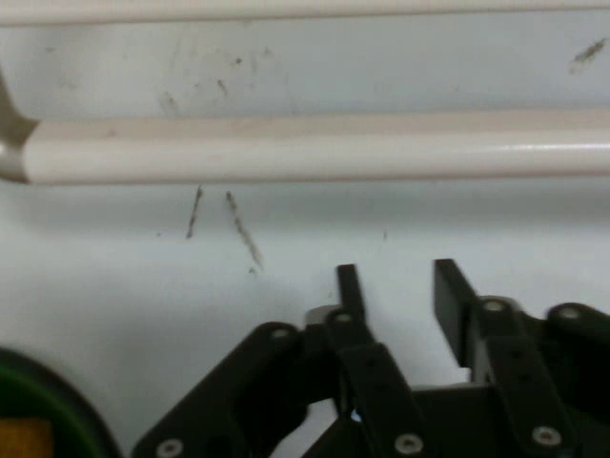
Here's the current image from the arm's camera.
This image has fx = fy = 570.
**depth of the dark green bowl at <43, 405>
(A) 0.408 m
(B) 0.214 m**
(B)

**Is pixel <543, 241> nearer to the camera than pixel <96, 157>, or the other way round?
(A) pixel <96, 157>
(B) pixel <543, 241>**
(A)

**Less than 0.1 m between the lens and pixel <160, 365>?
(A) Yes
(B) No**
(B)

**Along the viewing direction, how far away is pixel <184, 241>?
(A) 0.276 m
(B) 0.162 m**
(A)

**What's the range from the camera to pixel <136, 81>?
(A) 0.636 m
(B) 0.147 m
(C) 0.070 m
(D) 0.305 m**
(D)

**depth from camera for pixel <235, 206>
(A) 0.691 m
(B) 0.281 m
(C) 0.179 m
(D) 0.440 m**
(B)

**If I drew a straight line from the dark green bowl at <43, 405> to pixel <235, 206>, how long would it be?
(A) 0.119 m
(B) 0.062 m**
(A)

